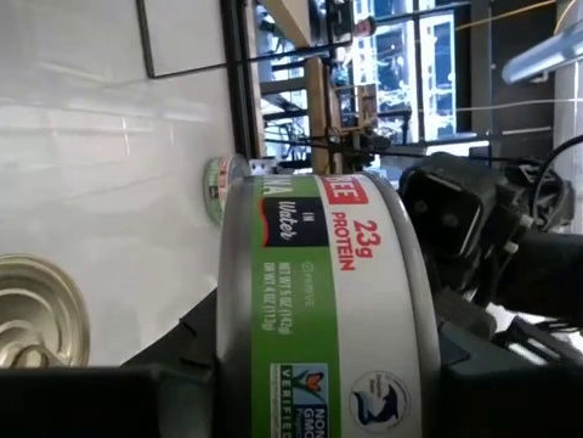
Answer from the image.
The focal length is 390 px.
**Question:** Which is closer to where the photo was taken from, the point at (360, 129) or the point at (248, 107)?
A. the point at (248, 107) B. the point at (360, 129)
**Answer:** A.

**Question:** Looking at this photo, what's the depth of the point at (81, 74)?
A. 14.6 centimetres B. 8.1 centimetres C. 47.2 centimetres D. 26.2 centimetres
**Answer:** D.

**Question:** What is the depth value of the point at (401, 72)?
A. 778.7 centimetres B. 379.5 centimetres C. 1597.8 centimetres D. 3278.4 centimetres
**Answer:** B.

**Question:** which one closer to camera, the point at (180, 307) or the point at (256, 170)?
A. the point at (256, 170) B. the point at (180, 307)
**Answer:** B.

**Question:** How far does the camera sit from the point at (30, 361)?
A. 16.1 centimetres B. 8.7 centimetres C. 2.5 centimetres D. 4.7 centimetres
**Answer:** A.

